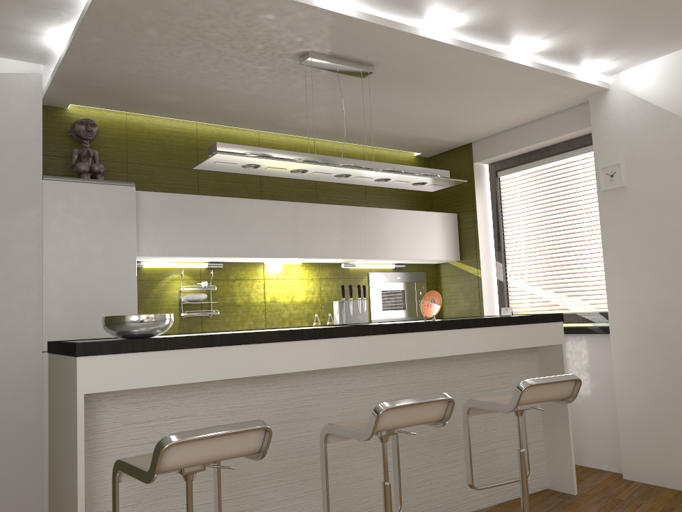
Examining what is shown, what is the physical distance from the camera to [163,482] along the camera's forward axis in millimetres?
2671

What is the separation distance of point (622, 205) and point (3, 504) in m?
4.19

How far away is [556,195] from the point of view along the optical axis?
16.4ft

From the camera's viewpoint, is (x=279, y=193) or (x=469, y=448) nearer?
(x=469, y=448)

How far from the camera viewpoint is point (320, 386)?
316 centimetres

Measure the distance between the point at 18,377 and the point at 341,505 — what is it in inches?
75.0

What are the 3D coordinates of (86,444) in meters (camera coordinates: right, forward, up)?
(-1.04, 2.51, -0.77)

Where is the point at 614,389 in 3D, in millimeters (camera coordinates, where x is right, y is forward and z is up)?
(1929, 4363, -945)

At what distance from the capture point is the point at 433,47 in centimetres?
348

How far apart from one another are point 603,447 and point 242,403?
2870 mm

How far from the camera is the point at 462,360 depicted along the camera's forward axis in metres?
3.73

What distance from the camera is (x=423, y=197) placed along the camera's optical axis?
5.88 metres

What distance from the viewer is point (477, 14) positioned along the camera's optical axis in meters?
3.29

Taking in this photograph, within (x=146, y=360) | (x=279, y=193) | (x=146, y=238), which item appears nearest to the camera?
(x=146, y=360)

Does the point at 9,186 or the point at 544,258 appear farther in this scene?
the point at 544,258

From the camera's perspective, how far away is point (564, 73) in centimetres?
403

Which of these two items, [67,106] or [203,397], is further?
[67,106]

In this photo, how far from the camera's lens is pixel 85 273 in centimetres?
366

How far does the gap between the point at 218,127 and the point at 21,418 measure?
2469mm

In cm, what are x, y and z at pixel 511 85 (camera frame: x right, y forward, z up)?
(114, 413, 114)

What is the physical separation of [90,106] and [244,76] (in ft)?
3.84

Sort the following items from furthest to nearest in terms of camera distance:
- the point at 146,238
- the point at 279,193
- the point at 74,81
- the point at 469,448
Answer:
the point at 279,193 > the point at 146,238 > the point at 74,81 > the point at 469,448

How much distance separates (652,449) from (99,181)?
3.91 metres
